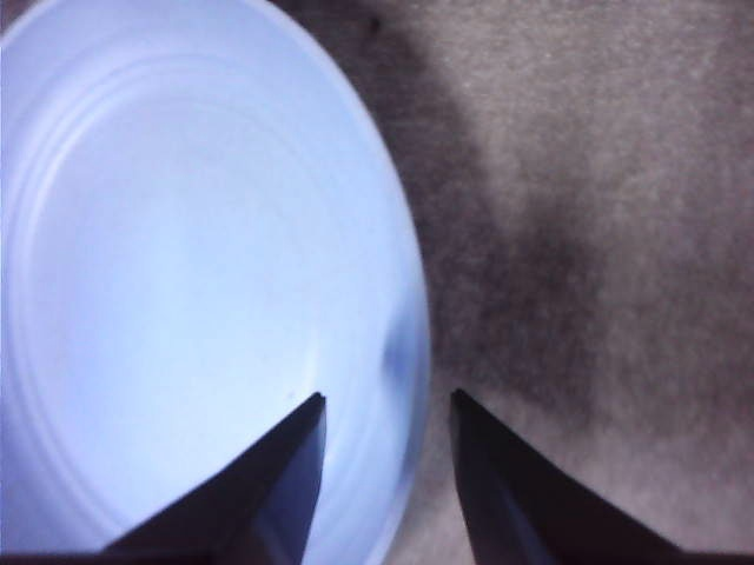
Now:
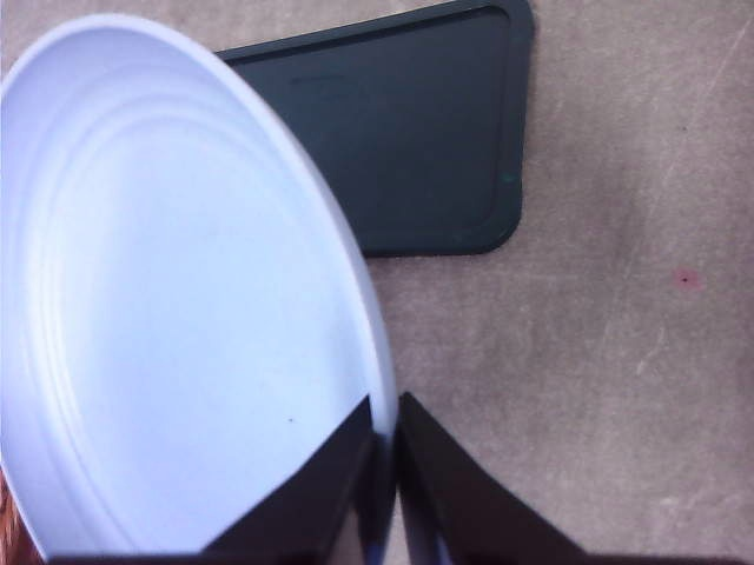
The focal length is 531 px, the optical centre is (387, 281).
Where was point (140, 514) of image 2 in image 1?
out of view
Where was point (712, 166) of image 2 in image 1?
out of view
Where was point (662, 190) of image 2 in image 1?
out of view
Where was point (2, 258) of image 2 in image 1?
out of view
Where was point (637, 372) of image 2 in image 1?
out of view
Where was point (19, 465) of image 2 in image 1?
out of view
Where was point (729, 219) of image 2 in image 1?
out of view
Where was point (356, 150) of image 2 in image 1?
out of view
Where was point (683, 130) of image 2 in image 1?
out of view
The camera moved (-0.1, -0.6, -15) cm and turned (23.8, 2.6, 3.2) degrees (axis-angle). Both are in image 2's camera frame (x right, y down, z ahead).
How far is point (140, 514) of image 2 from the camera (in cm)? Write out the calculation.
In image 1: out of view, so can't triangulate
Depth by eye ≈ 19.3 cm
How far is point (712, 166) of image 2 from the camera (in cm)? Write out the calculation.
In image 1: out of view, so can't triangulate
Depth by eye ≈ 25.0 cm
